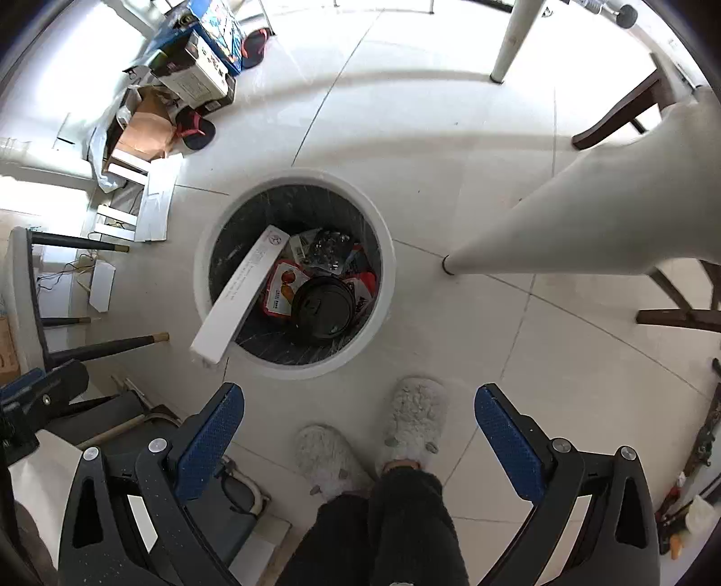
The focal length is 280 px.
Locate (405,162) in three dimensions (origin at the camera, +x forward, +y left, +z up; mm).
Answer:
(531, -102, 307)

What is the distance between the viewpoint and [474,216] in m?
0.52

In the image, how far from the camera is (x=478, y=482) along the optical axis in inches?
20.79

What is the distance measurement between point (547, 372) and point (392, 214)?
0.49 m

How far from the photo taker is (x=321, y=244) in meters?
0.41

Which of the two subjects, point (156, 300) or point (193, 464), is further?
point (156, 300)

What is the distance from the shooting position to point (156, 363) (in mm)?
619

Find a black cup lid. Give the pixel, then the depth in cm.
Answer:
(322,309), 37.4 cm

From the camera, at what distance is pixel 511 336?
515 millimetres

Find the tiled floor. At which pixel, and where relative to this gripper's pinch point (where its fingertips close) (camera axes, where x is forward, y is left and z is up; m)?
(451, 158), offset (0.390, -0.203, 0.357)

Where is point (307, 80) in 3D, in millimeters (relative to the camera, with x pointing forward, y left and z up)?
(552, 134, 601)

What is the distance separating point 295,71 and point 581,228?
807 millimetres

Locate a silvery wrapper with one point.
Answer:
[327, 248]

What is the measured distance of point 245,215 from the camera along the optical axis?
0.33 metres

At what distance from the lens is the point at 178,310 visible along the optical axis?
60.3 cm

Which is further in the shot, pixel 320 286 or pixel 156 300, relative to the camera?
pixel 156 300

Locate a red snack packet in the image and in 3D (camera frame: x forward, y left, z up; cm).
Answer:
(282,291), at (38.6, 10.7, 2.1)

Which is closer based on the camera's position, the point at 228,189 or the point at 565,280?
the point at 565,280

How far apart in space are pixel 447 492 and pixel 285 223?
0.68m

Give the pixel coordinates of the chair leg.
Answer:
(108,347)

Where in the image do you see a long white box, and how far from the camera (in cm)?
(241,295), 30.1 cm

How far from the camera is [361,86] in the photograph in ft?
1.76

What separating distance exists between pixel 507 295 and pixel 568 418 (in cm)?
36.4
